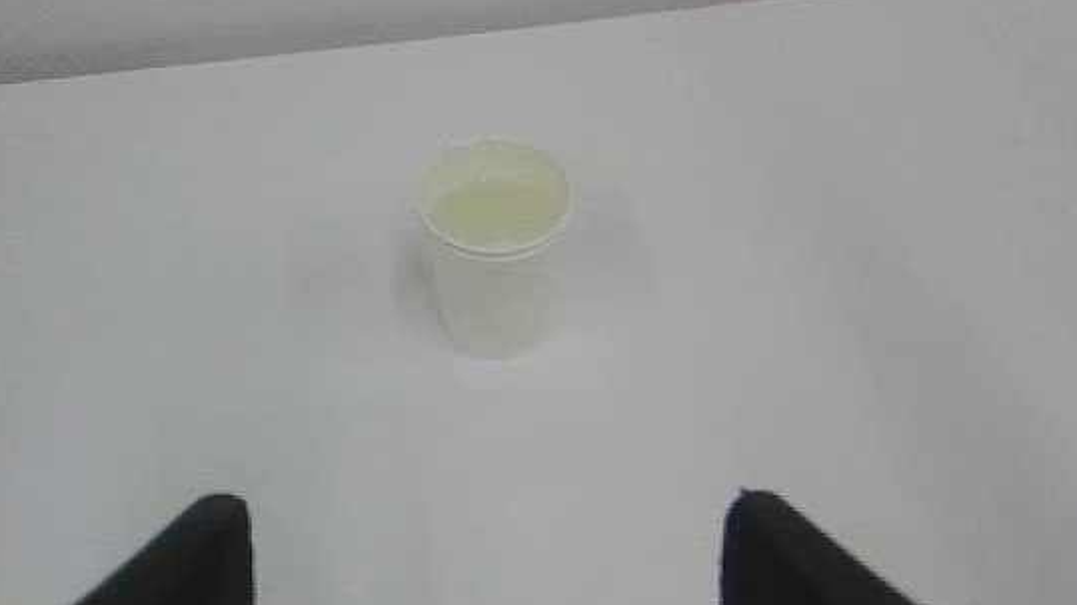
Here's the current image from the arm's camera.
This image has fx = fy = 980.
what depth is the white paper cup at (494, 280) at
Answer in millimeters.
415 mm
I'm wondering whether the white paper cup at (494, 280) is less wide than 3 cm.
No
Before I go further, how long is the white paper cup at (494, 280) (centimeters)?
10.1 cm
